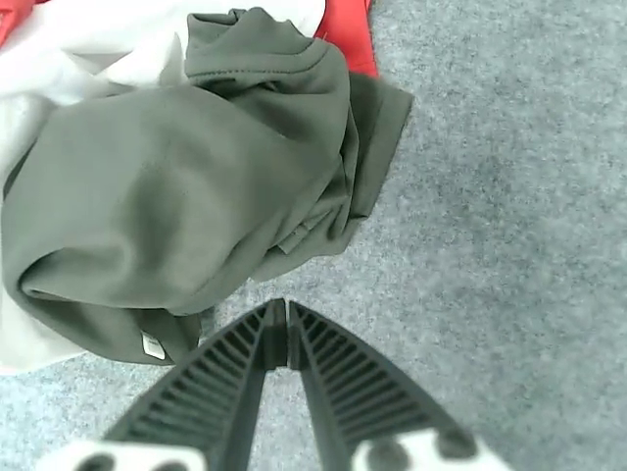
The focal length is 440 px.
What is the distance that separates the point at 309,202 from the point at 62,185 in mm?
114

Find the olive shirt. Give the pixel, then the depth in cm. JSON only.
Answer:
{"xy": [175, 186], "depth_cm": 15.4}

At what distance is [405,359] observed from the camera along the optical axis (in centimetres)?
27.6

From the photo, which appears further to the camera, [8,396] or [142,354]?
[8,396]

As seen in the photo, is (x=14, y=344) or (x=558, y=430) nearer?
(x=14, y=344)

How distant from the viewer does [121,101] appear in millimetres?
147

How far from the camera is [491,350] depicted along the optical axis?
275 millimetres

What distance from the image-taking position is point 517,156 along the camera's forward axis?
276 millimetres

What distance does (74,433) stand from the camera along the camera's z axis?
0.286 m

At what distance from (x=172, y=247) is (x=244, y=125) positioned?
5.6cm

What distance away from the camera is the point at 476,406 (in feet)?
0.900

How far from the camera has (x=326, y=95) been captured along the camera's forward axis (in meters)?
0.198

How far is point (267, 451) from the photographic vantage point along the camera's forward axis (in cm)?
27.7

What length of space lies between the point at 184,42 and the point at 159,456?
0.193m

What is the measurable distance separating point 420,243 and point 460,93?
9.7 centimetres

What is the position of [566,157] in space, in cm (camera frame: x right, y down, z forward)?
(15.7, -4.9, 27.4)

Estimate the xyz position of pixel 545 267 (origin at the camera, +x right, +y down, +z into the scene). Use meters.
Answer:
(0.144, 0.019, 0.274)

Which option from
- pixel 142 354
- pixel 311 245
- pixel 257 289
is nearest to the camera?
pixel 142 354
